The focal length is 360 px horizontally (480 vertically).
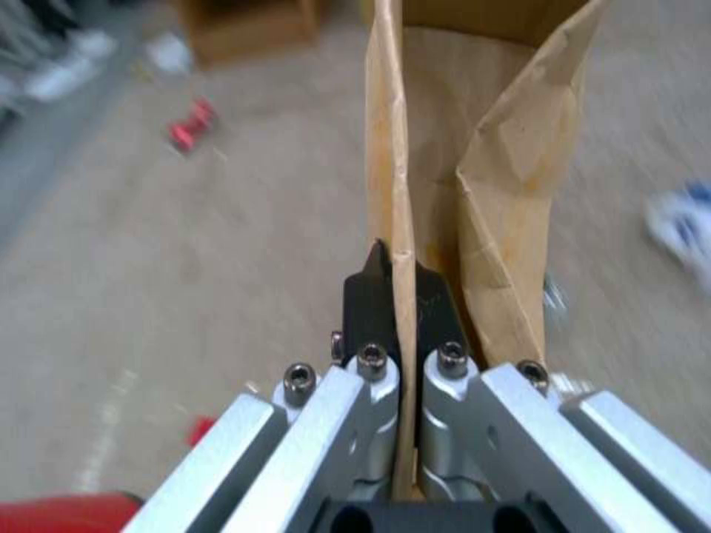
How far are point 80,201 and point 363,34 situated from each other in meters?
0.900

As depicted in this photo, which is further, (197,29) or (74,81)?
(74,81)

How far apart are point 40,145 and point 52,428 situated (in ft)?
3.256

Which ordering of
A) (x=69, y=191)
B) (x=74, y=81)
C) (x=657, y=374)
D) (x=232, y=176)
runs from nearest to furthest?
(x=657, y=374)
(x=232, y=176)
(x=69, y=191)
(x=74, y=81)

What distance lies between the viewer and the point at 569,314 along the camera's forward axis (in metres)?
0.530

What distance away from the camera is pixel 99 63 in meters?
1.488

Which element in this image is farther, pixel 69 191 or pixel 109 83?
pixel 109 83

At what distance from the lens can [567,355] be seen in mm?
500

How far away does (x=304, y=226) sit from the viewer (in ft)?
2.460

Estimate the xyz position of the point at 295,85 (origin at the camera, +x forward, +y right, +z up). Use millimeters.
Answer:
(1061, -179, 403)

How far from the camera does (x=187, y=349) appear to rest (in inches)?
25.73

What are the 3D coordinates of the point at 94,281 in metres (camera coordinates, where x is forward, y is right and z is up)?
(0.807, -0.589, -0.024)

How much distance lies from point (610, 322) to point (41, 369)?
100.6cm

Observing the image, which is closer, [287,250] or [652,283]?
[652,283]

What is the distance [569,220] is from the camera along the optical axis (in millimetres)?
612

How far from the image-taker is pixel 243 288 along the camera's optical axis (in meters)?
0.700

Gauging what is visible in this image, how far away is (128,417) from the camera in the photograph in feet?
1.985

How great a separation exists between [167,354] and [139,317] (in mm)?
119

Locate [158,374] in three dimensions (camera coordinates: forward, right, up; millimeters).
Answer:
(639, -352, -143)

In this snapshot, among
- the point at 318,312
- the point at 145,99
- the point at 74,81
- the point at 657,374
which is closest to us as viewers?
the point at 657,374

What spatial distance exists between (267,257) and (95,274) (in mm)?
426

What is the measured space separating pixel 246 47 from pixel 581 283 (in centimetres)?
107.2

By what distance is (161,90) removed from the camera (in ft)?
4.113
